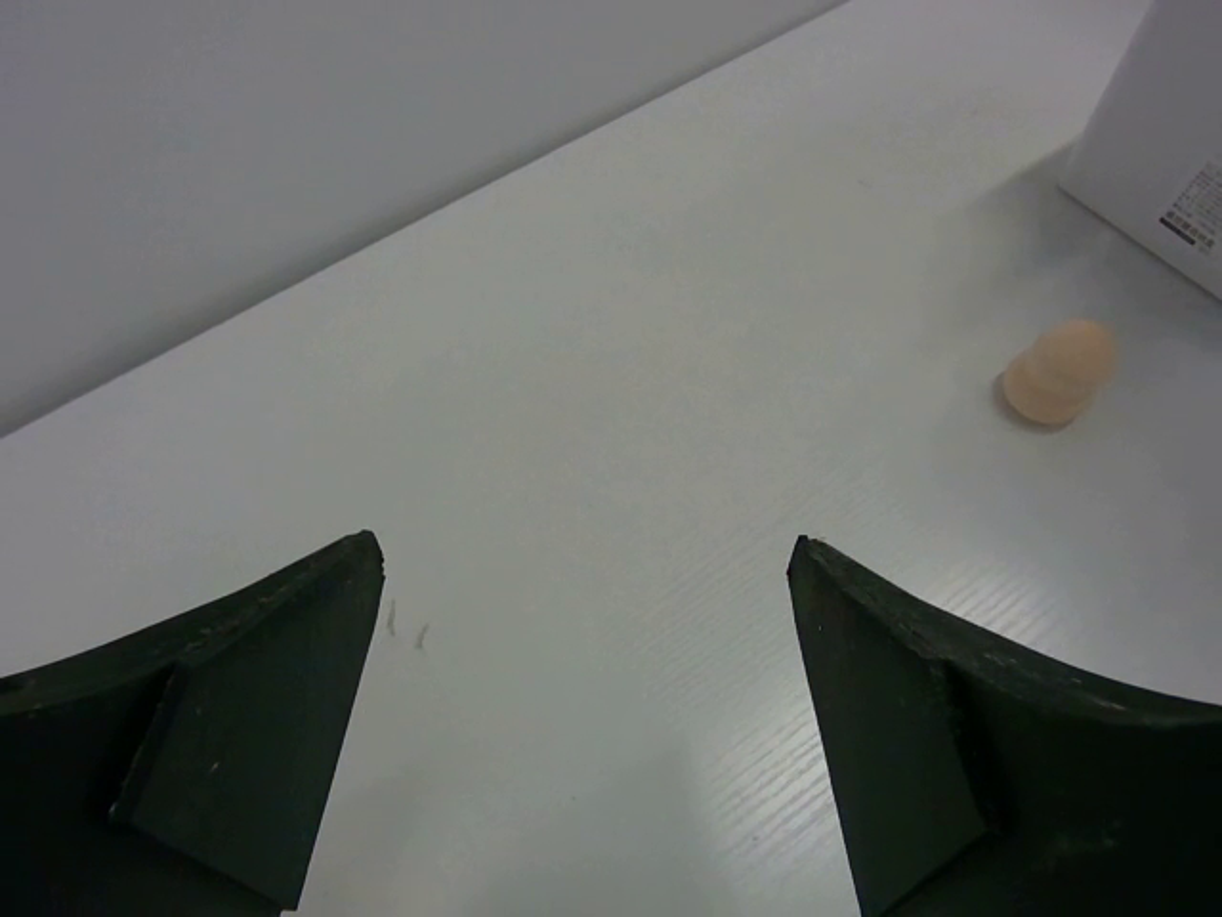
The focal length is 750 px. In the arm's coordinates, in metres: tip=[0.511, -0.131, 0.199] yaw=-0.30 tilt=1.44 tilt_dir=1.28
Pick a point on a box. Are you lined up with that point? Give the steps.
Box: pixel (1142, 170)
Spot straight below the gripper: (645, 745)
Offset right in the image ≈ 0.276 m
Offset up in the image ≈ 0.274 m
Image right, in the arm's axes = (cos(yaw), sin(yaw)) = (cos(-0.30), sin(-0.30)) = (0.955, -0.296)
Image up, in the arm's axes = (-sin(yaw), cos(yaw)) = (0.296, 0.955)
Move = offset right · image right + offset up · image up = 0.276 · (0.955, -0.296) + 0.274 · (0.296, 0.955) = (0.345, 0.180) m
New position = tip + move = (0.511, -0.131) + (0.345, 0.180) = (0.856, 0.049) m
Distance to move = √(0.345² + 0.180²) = 0.389 m
Lined up (within 0.02 m)? 0.389 ≥ 0.02, so no
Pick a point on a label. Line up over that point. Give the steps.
Label: pixel (1180, 214)
Spot straight below the gripper: (645, 745)
Offset right in the image ≈ 0.291 m
Offset up in the image ≈ 0.250 m
Image right, in the arm's axes = (cos(yaw), sin(yaw)) = (cos(-0.30), sin(-0.30)) = (0.955, -0.296)
Image up, in the arm's axes = (-sin(yaw), cos(yaw)) = (0.296, 0.955)
Move = offset right · image right + offset up · image up = 0.291 · (0.955, -0.296) + 0.250 · (0.296, 0.955) = (0.352, 0.153) m
New position = tip + move = (0.511, -0.131) + (0.352, 0.153) = (0.863, 0.022) m
Distance to move = √(0.352² + 0.153²) = 0.384 m
Lined up to begin with (within 0.02 m)? 0.384 ≥ 0.02, so no
